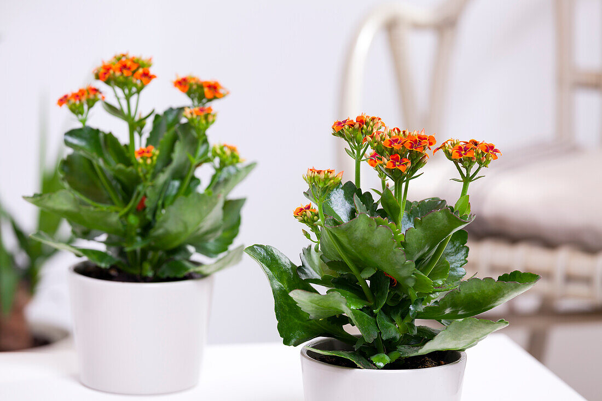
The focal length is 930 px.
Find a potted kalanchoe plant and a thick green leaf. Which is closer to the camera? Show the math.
Potted kalanchoe plant: pixel (144, 230), depth ≈ 91.9 cm
Thick green leaf: pixel (479, 296), depth ≈ 69.4 cm
Depths: 69.4 < 91.9
Answer: thick green leaf
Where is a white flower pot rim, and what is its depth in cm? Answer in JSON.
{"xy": [371, 371], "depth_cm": 66.9}
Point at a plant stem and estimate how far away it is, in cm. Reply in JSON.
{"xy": [449, 237], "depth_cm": 66.3}
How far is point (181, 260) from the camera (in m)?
0.908
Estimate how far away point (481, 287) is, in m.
0.689
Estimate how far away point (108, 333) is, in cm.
86.3
